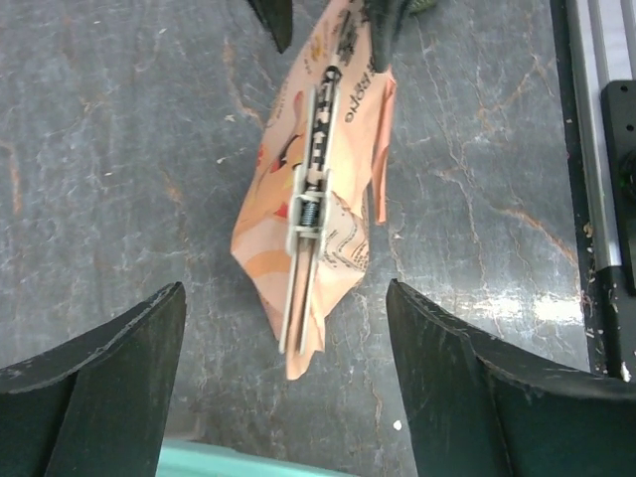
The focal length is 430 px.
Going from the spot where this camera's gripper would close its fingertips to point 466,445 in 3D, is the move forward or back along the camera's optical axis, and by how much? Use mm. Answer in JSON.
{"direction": "back", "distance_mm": 63}

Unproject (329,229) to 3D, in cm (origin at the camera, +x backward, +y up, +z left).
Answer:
(-29.3, 0.6, -0.7)

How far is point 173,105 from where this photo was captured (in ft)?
1.457

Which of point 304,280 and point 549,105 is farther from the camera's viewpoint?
point 549,105

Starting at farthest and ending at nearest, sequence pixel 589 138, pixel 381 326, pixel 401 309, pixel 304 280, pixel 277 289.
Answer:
pixel 589 138 → pixel 381 326 → pixel 277 289 → pixel 304 280 → pixel 401 309

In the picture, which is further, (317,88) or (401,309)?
(317,88)

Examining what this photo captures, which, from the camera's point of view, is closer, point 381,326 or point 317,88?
point 317,88

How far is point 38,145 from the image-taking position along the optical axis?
44.2 cm

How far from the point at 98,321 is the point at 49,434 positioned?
14.45 inches

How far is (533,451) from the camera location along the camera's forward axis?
64 millimetres

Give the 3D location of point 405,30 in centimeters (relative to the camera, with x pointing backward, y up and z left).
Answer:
(-45.1, 21.7, -9.1)

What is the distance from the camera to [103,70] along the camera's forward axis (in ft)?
1.518

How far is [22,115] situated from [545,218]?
21.46 inches

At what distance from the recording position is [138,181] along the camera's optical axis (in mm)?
423

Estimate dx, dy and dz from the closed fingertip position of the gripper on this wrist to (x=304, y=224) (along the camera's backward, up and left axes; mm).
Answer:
(-71, 26, -4)

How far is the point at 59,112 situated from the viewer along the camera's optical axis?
1.481 feet

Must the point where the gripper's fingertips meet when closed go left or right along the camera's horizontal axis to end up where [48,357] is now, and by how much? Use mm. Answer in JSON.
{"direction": "left", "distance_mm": 43}

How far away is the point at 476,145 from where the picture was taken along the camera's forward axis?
0.412 m

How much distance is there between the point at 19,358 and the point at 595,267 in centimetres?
52.3

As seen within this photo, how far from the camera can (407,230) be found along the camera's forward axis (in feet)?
1.291

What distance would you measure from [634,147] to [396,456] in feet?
1.104

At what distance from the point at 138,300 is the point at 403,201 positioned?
26.3 centimetres

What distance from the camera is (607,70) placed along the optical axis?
0.422 meters

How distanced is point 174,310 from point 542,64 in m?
0.443

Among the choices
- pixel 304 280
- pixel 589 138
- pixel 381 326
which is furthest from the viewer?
pixel 589 138

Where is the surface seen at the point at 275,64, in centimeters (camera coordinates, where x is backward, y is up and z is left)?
(-45.0, 18.4, 4.5)

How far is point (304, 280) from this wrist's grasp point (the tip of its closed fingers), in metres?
0.081
